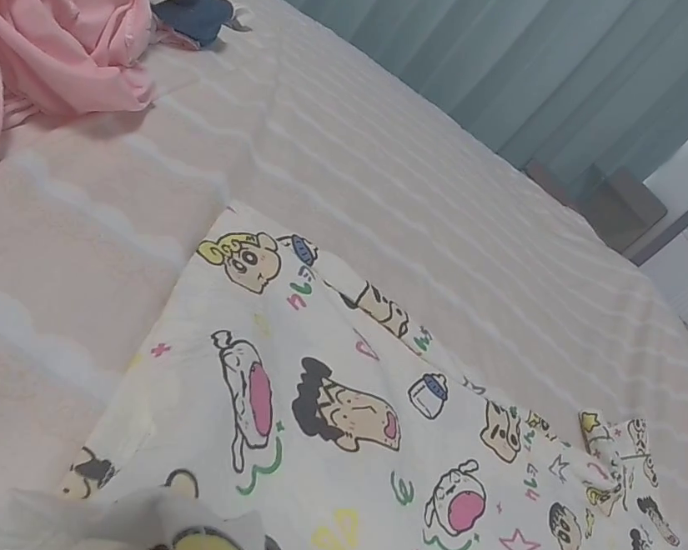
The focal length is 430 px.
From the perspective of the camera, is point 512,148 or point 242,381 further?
point 512,148

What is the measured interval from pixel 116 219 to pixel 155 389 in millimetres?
97

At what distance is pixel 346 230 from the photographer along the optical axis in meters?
0.34

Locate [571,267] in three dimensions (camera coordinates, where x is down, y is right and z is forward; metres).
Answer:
(-0.018, 0.420, 0.783)

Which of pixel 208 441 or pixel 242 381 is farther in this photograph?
pixel 242 381

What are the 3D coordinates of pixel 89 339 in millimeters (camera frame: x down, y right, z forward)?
(24, -97, 146)

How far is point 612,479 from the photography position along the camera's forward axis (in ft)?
1.04

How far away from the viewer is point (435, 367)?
0.27 meters

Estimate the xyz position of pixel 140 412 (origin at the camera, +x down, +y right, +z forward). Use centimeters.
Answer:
(4.9, -7.1, 13.7)

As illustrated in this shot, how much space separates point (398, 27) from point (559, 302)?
1.03 meters

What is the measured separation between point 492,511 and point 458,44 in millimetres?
1385

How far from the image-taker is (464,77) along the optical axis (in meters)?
1.35

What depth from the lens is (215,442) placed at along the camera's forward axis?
0.464 feet

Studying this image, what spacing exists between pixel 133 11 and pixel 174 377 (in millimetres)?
231

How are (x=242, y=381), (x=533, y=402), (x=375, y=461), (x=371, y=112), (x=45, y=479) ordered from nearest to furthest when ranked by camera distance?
(x=45, y=479) < (x=242, y=381) < (x=375, y=461) < (x=533, y=402) < (x=371, y=112)

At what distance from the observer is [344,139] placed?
485 millimetres

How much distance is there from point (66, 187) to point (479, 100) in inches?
56.71

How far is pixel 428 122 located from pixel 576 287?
0.42 metres

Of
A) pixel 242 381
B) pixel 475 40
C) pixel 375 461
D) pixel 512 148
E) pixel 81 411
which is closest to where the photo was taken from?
pixel 81 411

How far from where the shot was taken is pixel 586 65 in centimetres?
132.1

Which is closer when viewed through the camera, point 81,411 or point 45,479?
point 45,479

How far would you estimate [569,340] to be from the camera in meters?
0.53

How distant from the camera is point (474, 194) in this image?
702 millimetres
